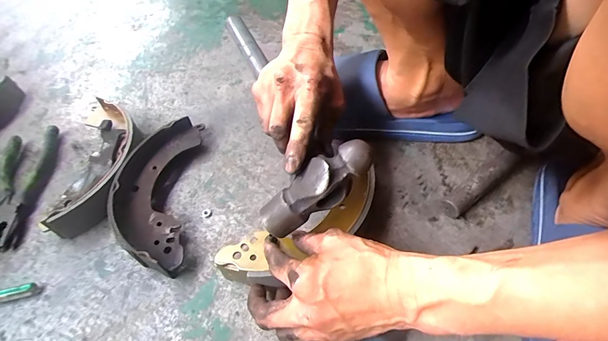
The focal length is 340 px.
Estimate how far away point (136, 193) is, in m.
0.391
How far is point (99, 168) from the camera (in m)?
0.438
